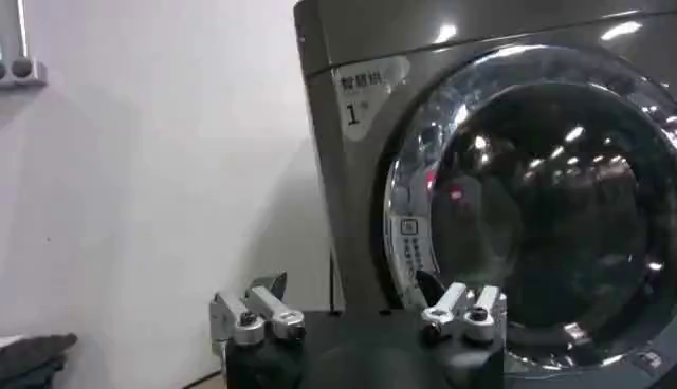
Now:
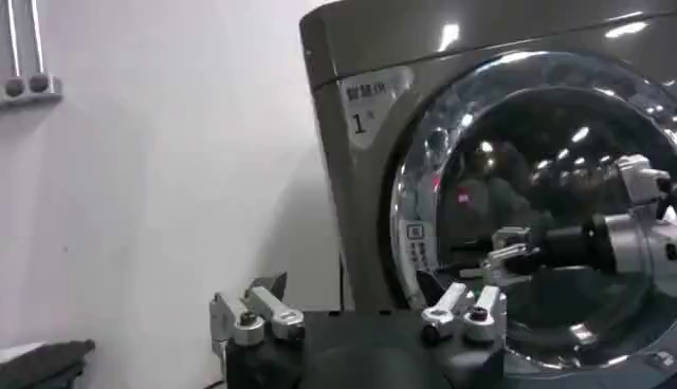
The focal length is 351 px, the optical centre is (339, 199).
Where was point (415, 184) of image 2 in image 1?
[408, 179]
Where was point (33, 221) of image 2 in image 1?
[13, 211]
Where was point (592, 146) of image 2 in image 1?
[587, 145]
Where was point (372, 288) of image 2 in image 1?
[363, 284]
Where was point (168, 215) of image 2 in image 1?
[155, 207]
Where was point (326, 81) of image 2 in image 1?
[320, 70]
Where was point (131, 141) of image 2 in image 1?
[118, 131]
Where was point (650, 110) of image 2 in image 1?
[646, 109]
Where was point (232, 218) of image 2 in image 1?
[221, 212]
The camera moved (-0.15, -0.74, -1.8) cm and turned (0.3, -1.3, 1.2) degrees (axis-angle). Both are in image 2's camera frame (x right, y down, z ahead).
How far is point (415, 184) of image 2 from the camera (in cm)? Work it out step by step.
Same point in image 1: (408, 179)
Lens distortion: small
With the camera's turn undone = (408, 179) rotated by (-0.3, 1.3, -1.2) degrees = (416, 179)
Disparity in y = 179 − 184 = -5 px, too small to triangulate
Depth by eye ≈ 53.3 cm
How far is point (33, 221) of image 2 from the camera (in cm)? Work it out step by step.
Same point in image 1: (13, 211)
Lens distortion: small
With the camera's turn undone = (13, 211) rotated by (-0.3, 1.3, -1.2) degrees = (28, 219)
Disparity in x = 28 − 33 = -5 px, too small to triangulate
Depth by eye ≈ 138.7 cm
